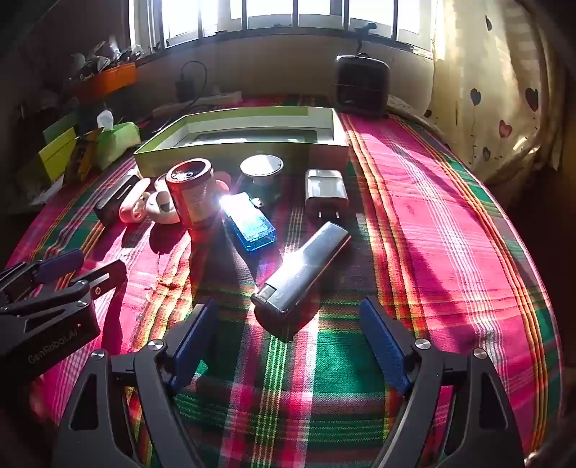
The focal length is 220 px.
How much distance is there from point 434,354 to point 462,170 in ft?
1.076

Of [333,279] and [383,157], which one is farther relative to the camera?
[383,157]

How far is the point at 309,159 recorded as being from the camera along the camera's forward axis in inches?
7.90

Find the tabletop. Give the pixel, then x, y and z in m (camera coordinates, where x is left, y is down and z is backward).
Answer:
(432, 223), at (-0.131, -0.016, -0.168)

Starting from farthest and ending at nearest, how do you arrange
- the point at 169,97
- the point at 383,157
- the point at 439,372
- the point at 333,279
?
1. the point at 169,97
2. the point at 383,157
3. the point at 333,279
4. the point at 439,372

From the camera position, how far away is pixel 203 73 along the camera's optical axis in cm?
48.2

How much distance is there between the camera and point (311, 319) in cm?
11.6

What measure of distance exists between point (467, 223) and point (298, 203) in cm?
17.5

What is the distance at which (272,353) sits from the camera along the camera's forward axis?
0.103m

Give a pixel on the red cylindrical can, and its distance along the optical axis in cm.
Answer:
[191,193], 11.9 cm

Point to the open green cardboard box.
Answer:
[245,153]

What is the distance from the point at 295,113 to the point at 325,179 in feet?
0.605

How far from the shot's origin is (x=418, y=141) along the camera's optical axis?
0.315 meters

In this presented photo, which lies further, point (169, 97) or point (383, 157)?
point (169, 97)

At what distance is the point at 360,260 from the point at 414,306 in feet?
0.159

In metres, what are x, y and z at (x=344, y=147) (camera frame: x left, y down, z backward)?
(-0.054, -0.087, -0.187)

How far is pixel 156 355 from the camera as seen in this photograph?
2.44 inches

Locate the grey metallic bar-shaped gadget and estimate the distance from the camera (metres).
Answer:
(301, 275), 0.126 metres

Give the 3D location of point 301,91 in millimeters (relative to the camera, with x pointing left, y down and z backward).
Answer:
(-43, -430, -530)

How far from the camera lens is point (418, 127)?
0.386m

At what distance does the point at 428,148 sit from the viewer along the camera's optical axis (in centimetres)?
29.5
